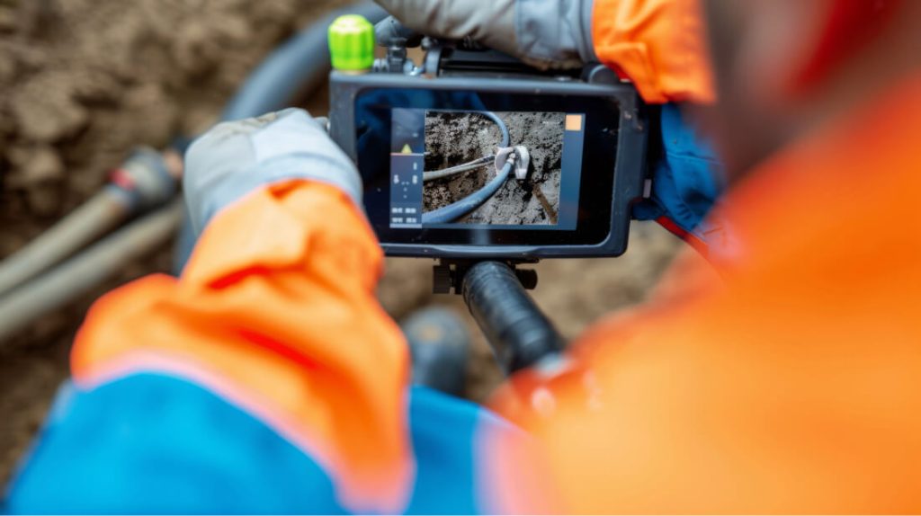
Along the viewing direction, how far away is the black camera housing at [498, 93], in millimetres? Digits only.
Answer:
685
What's the camera's distance to the green cap at [352, 43], in millimetres? Digits only.
Answer:
668
Say which is more distant from the camera: the handheld monitor at [493, 163] or the work glove at [262, 162].
Answer:
handheld monitor
